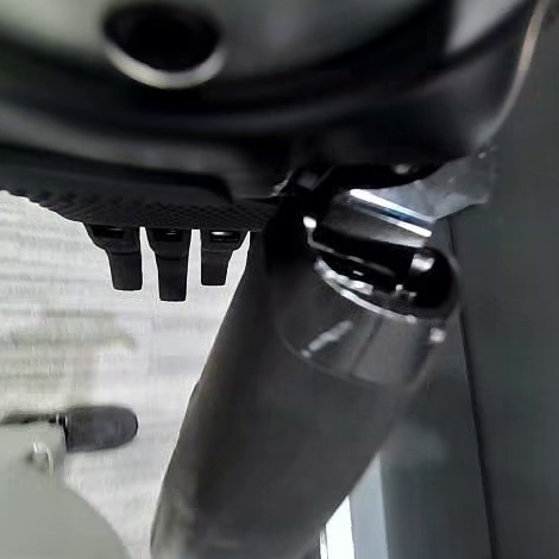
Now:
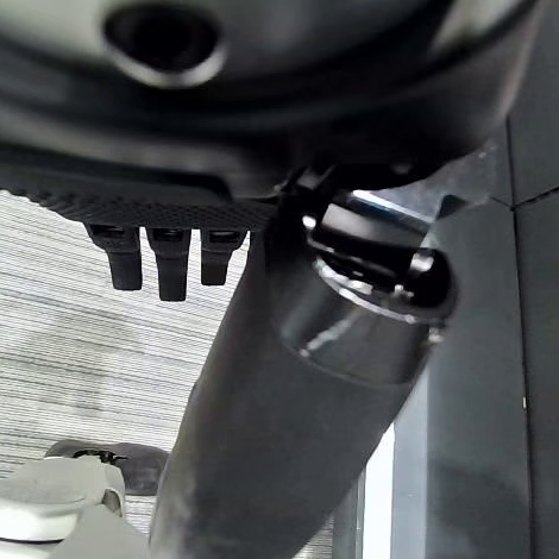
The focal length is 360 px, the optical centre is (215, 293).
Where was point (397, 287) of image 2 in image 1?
on the gripper
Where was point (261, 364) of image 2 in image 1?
on the gripper
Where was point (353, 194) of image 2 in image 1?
on the gripper
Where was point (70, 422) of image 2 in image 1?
[12, 395]
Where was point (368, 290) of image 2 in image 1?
on the gripper
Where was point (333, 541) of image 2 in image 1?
hidden
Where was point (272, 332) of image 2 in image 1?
on the gripper
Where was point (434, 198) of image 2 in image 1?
on the gripper
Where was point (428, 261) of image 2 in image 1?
on the gripper
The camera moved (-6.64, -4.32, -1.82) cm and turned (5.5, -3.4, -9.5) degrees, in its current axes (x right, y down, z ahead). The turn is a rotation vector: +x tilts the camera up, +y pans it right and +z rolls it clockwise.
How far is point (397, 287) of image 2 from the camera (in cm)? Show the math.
Same point in image 1: it moves with the camera, so can't triangulate
Estimated depth ≈ 7.2 cm
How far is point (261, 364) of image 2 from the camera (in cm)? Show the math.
Same point in image 1: it moves with the camera, so can't triangulate
Estimated depth ≈ 7.9 cm
